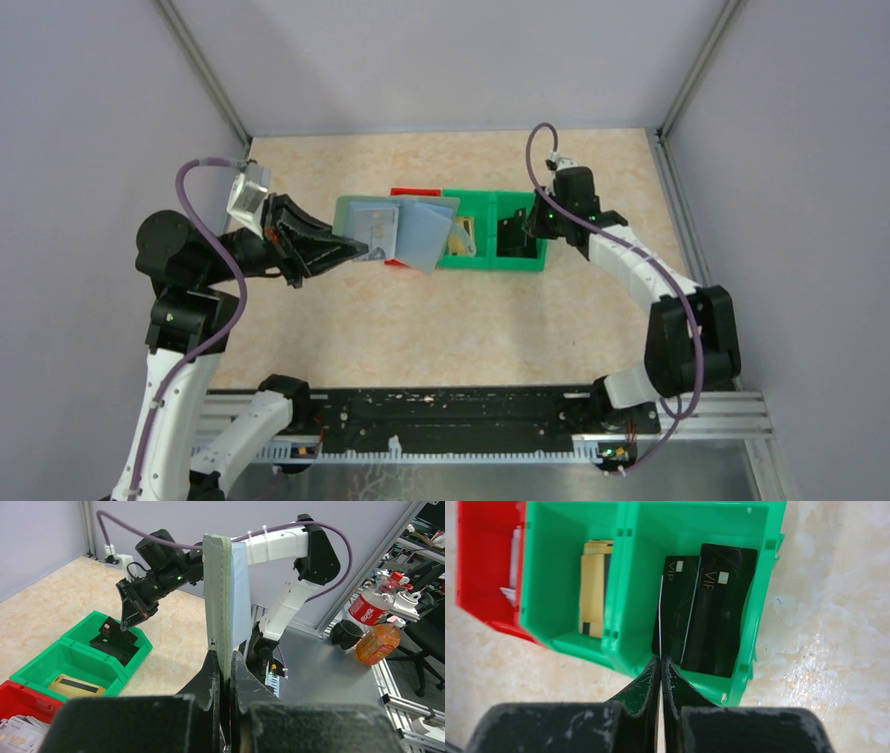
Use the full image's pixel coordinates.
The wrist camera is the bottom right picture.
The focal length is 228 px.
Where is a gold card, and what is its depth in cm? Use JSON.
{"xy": [593, 590], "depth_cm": 28.5}
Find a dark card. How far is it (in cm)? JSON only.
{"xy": [675, 617], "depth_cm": 23.5}
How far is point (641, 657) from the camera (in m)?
0.248
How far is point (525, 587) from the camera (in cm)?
24.0
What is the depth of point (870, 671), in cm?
20.1
